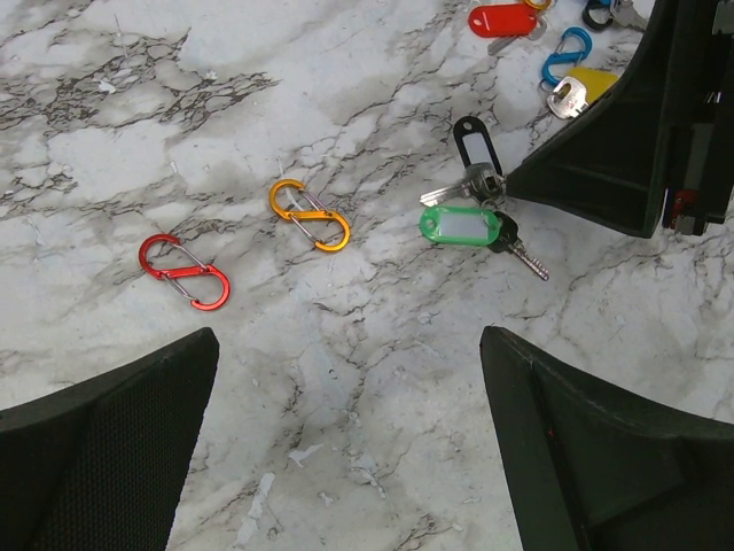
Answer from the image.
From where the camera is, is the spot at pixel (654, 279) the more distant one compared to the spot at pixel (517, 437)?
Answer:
yes
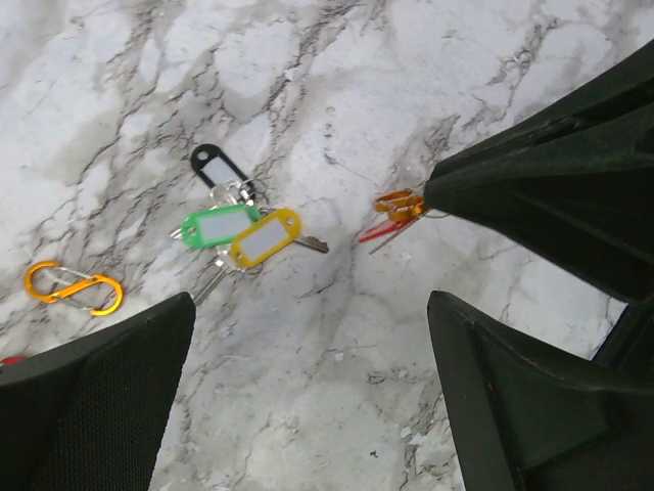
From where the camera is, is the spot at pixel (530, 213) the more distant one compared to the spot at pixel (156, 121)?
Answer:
no
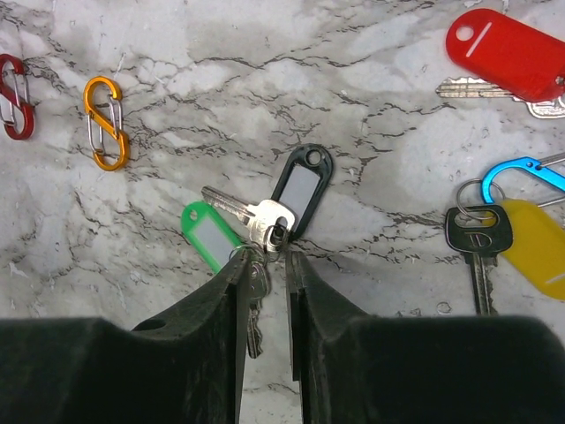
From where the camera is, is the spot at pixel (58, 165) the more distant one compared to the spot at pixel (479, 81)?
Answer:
yes
